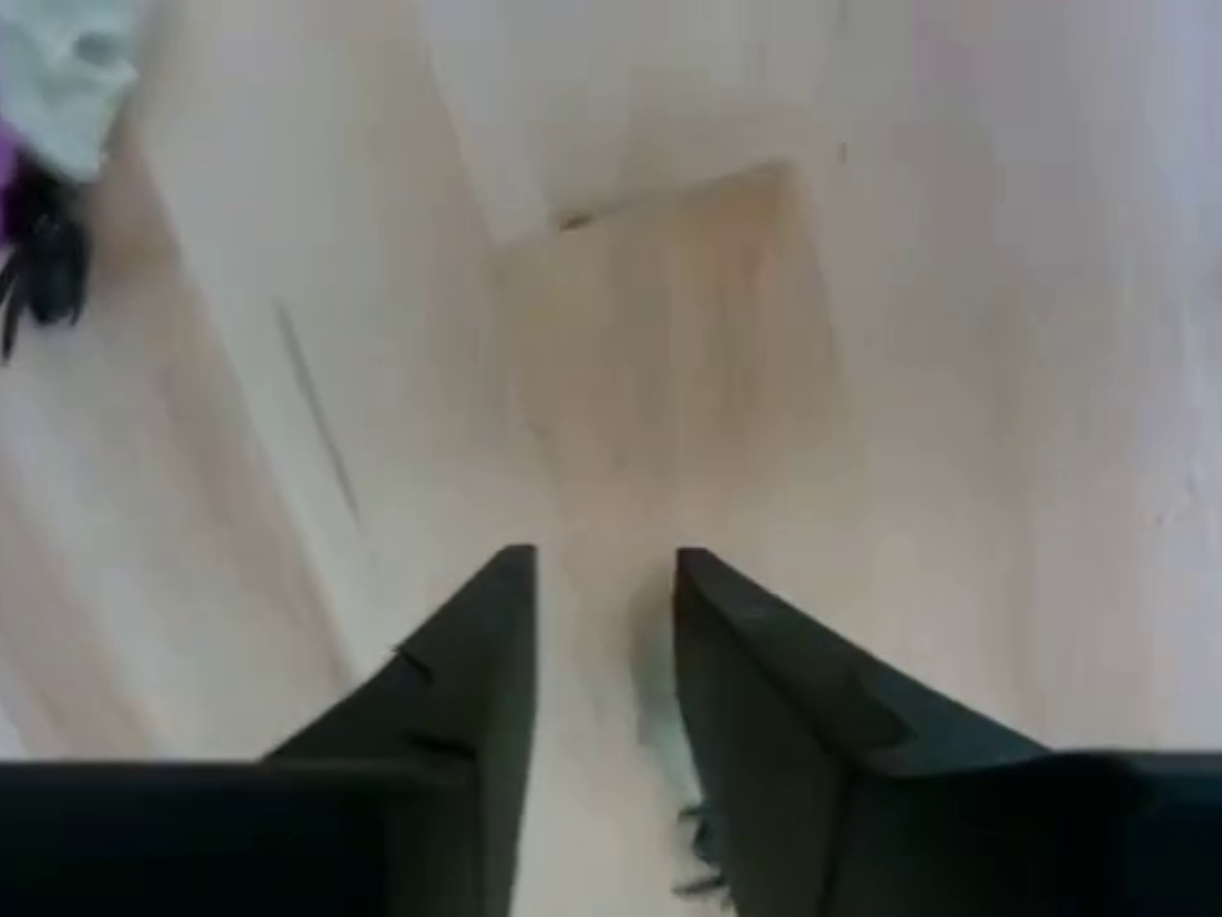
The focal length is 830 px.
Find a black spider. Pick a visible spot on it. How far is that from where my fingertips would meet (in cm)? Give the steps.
Where the fingertips would meet: pixel (617, 593), depth ≈ 10.9 cm
Black spider: pixel (42, 284), depth ≈ 12.5 cm
Ahead = object depth - fingertip depth = 12.5 - 10.9 = 1.6 cm
Right of the fingertips ≈ -8.6 cm
Down from the fingertips ≈ -4.4 cm
Distance = √(ahead² + right² + down²) = √(1.6² + (-8.6)² + (-4.4)²) = 9.8 cm
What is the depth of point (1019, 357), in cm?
11.6
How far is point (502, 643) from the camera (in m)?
0.076
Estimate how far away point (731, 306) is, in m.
0.118
